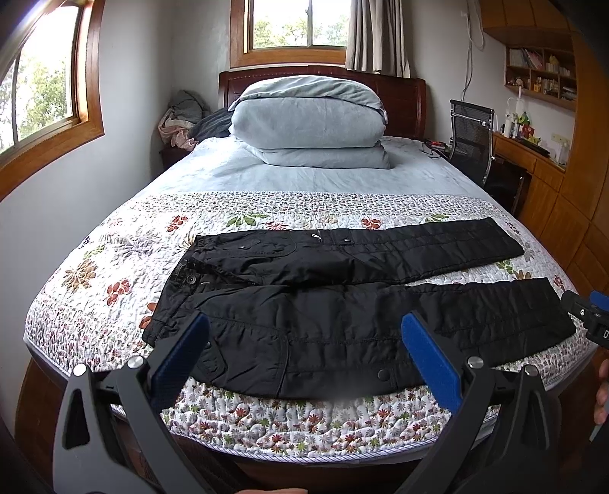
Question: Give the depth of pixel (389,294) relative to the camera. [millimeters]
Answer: I'd estimate 427 mm.

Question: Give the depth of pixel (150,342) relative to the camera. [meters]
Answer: Somewhere near 0.307 m.

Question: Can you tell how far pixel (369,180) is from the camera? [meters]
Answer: Around 0.963 m.

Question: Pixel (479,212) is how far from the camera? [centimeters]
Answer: Looks like 72.0 cm.

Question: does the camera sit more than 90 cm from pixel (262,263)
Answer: no

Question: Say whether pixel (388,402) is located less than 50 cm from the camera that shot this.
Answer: yes

